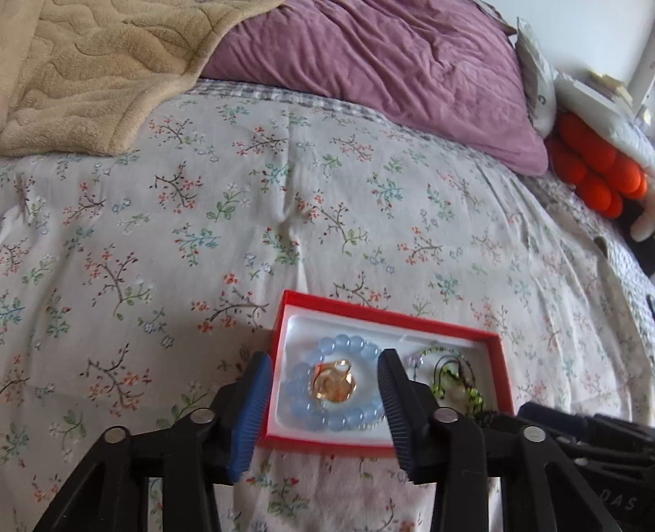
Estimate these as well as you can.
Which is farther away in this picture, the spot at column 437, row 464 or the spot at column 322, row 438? The spot at column 322, row 438, I'd say.
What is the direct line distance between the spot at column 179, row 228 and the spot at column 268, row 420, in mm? ~200 mm
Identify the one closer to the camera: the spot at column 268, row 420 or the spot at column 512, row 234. Closer: the spot at column 268, row 420
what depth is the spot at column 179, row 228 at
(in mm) Depth: 258 mm.
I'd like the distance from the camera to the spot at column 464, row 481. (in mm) 49 mm.
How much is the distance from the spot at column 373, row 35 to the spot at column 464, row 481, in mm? It's about 639 mm.
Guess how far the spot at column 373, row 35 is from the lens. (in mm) That's 437 mm.
